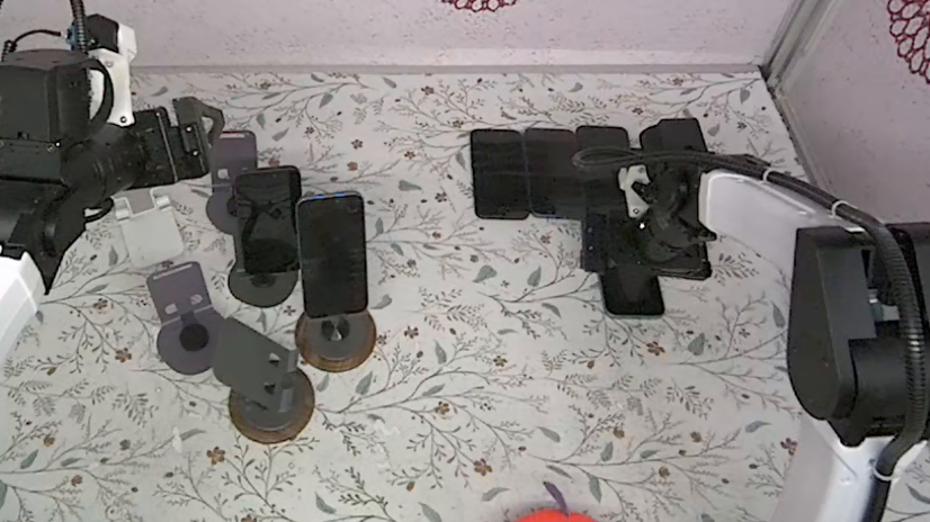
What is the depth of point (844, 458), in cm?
56.3
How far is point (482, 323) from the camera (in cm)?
98.3
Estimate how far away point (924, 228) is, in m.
0.560
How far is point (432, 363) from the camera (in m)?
0.948
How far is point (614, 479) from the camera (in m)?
0.868
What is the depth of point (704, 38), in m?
1.256
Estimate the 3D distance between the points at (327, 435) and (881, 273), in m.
0.549
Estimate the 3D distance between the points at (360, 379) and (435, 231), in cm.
22.5
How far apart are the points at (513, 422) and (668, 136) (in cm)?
34.5
